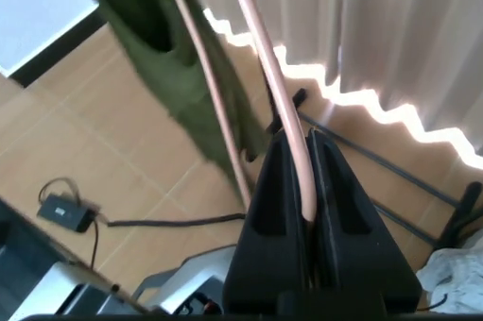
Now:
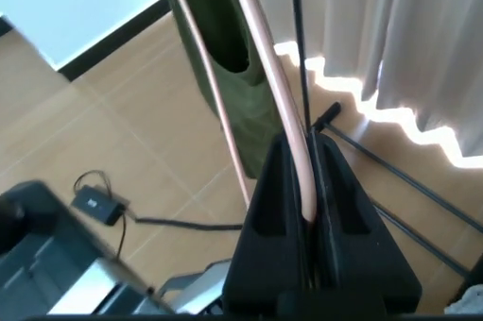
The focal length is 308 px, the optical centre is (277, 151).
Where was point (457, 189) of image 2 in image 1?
[421, 163]
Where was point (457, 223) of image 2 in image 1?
[424, 195]
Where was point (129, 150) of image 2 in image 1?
[95, 154]
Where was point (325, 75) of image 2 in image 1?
[288, 63]
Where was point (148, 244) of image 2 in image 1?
[123, 247]
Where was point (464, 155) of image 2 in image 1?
[426, 130]
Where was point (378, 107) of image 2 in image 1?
[342, 90]
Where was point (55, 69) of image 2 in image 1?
[5, 75]
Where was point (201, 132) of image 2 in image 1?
[168, 129]
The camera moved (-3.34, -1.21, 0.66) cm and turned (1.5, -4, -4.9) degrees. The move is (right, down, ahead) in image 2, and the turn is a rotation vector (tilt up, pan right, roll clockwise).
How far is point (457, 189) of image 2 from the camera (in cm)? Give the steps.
Match in image 1: (421, 163)
Lens distortion: small
Without the rotation = (421, 163) rotated by (-1.5, 4, 4.9) degrees = (446, 185)
Shift in x = 446 − 457 = -11 px
Pixels from centre = 446 − 277 = 169 px
Depth = (focal length × move right − pixels from centre × move ahead) / shift = (308 × (-3.34) − 169 × 0.66) / (-11) = (-1028.72 − 111.54) / (-11) = -1140.26 / (-11) = 103.7 cm
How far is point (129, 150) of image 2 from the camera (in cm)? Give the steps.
Match in image 1: (95, 154)
Lens distortion: small
Without the rotation = (95, 154) rotated by (-1.5, 4, 4.9) degrees = (123, 148)
Shift in x = 123 − 129 = -6 px, too small to triangulate
Depth ≈ 131.6 cm
